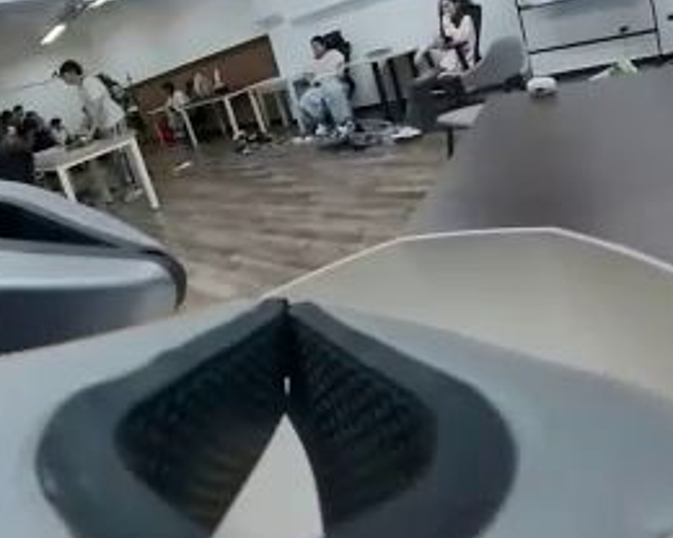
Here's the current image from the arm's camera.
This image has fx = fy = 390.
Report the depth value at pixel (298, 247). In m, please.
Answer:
2.30 m
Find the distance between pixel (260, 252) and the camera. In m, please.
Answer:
2.37 m
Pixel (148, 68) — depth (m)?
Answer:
5.24 m
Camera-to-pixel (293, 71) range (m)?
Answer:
5.10 m
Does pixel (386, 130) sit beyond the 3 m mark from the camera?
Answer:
yes
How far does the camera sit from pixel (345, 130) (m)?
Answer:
3.89 m
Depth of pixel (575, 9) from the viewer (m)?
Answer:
3.05 m
